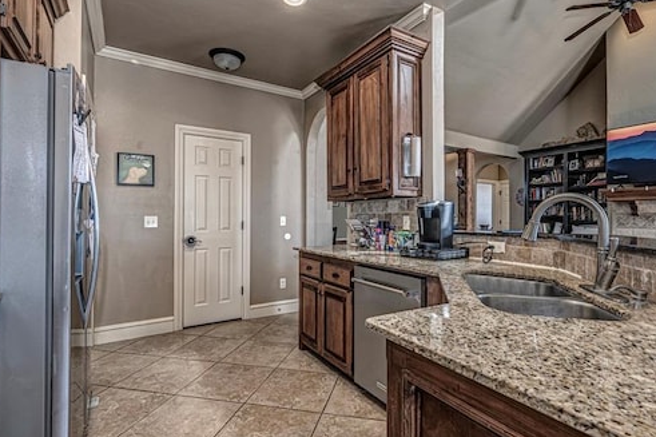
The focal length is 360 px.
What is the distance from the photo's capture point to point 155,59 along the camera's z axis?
362 centimetres

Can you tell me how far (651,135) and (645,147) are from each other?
150mm

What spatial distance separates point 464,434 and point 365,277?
5.27ft

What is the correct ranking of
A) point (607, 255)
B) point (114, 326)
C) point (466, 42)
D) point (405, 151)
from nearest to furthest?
point (607, 255) < point (405, 151) < point (114, 326) < point (466, 42)

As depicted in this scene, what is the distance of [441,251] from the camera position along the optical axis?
7.65 feet

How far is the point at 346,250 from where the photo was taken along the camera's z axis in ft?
10.1

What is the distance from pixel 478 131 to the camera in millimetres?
6321

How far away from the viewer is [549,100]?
6146mm

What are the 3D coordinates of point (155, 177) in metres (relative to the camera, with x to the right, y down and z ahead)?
(-1.71, -0.42, 3.66)

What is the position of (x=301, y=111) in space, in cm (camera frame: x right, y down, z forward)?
(-33, -136, 455)

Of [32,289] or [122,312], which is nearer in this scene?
[32,289]

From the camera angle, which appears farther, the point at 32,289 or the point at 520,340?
the point at 32,289

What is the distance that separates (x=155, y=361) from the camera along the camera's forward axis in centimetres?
298

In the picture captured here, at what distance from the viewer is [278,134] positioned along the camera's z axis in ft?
14.3

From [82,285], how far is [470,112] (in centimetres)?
573

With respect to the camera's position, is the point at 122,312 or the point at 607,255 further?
the point at 122,312

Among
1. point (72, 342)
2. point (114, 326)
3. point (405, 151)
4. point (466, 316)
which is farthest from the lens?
point (114, 326)

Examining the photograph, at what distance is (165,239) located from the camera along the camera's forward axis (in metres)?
3.71

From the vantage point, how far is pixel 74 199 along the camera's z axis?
1508mm

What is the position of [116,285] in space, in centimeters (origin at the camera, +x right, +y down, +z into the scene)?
(-198, 63, 348)

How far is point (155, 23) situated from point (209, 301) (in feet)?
8.78

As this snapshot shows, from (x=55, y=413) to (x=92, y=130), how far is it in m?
1.40

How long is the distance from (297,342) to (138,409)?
4.66ft
